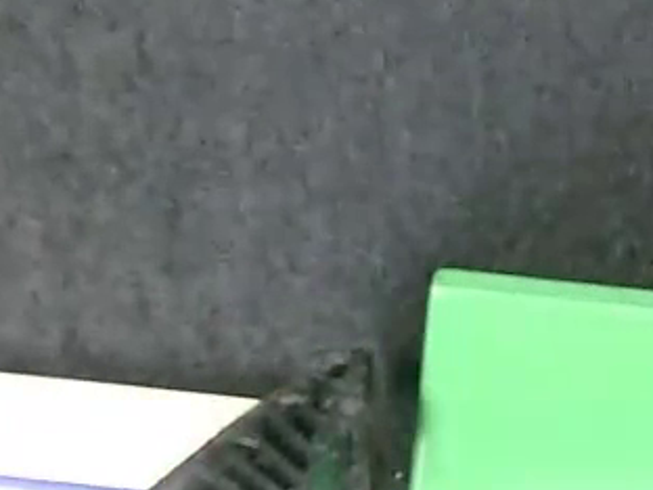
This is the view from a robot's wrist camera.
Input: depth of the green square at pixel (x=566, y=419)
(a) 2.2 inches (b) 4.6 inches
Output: (b)
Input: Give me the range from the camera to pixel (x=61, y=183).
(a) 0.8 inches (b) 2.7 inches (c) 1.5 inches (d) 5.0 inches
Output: (d)
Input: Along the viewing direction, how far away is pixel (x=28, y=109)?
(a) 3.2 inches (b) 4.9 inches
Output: (b)
